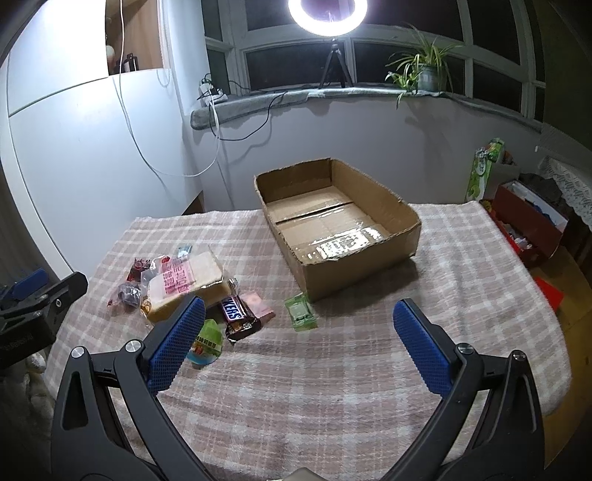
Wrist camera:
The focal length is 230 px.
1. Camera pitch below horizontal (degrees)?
39
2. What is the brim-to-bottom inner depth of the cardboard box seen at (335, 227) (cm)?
6
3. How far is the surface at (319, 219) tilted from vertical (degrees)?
85
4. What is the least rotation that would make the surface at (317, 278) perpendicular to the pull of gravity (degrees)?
87
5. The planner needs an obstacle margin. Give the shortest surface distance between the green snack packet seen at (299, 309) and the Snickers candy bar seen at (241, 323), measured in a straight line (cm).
3
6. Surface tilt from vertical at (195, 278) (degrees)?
85
